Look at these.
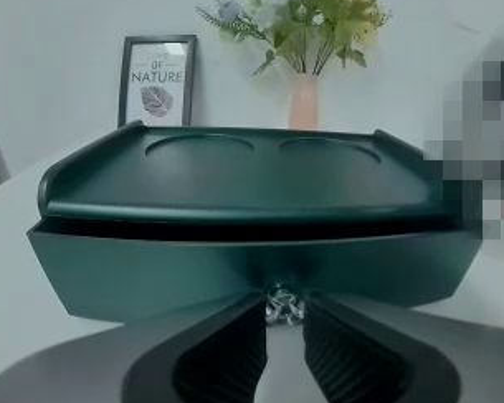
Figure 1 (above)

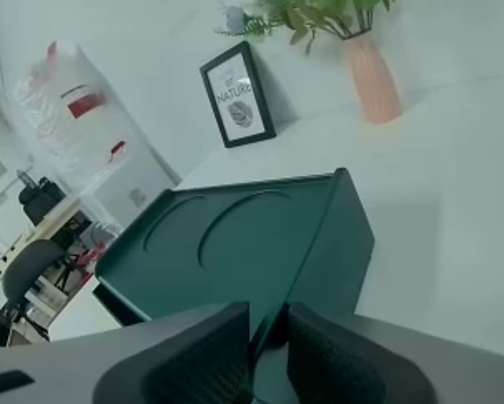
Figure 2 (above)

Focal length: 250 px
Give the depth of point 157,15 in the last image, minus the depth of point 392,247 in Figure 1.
381 mm
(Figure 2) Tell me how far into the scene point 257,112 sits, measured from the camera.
500 mm
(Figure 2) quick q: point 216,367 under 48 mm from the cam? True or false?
False
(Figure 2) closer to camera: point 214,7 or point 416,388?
Point 416,388
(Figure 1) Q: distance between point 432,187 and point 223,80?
459 mm
